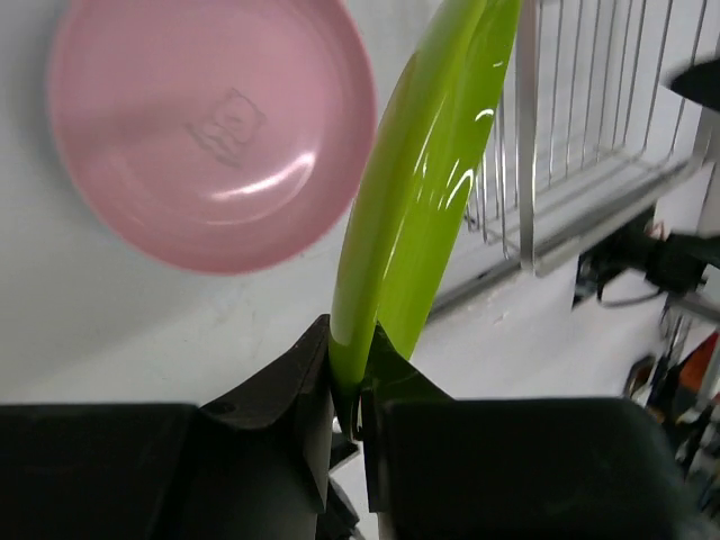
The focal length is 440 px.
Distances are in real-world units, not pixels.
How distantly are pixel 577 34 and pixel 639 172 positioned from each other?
28.8 cm

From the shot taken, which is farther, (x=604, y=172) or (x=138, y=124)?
(x=604, y=172)

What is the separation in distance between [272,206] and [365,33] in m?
0.150

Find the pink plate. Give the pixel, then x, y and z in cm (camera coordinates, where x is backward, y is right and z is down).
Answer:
(204, 125), at (-28.0, -10.2, -9.7)

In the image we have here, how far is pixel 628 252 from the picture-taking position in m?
0.650

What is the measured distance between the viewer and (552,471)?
0.100 feet

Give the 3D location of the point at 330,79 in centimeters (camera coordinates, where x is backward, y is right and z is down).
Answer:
(-30.9, -2.3, -13.9)

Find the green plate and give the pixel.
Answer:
[416,191]

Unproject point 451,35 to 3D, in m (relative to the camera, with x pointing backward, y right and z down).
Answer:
(-0.086, 0.017, -0.047)

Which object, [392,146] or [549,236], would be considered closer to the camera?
[392,146]

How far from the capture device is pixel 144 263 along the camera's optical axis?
1.010 ft

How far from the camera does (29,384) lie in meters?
0.296

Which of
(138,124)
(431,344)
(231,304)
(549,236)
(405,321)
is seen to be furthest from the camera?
(549,236)

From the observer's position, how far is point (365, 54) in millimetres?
298

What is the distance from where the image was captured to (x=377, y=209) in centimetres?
8.1

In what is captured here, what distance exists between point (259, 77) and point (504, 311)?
0.436 m

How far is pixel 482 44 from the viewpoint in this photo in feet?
0.463

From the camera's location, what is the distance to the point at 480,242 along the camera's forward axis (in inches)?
20.13

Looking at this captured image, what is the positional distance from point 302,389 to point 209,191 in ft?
0.804
